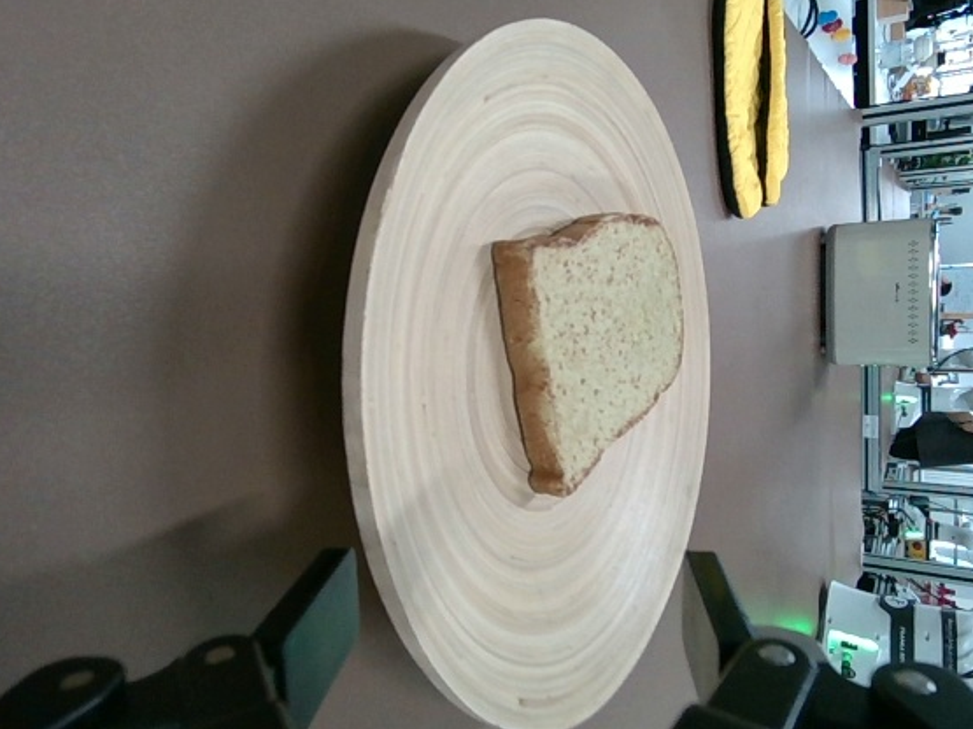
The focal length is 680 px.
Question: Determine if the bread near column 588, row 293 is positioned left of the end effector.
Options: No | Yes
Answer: No

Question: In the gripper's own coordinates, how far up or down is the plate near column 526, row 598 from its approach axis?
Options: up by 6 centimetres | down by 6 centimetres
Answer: down by 6 centimetres

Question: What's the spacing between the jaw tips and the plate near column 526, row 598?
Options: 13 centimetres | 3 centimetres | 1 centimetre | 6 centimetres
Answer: 13 centimetres

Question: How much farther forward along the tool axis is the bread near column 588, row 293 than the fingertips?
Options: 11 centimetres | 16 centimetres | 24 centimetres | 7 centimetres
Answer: 16 centimetres

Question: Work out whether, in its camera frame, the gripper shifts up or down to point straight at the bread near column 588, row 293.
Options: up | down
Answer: up

